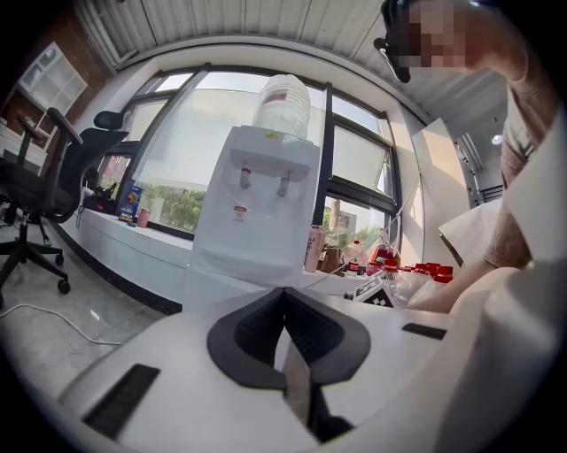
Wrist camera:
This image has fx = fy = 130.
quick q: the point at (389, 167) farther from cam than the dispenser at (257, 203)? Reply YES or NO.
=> YES
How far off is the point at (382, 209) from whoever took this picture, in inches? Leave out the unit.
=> 44.7
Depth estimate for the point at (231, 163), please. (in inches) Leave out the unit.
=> 13.7
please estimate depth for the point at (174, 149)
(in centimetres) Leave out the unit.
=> 91.7
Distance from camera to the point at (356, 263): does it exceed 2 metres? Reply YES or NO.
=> NO
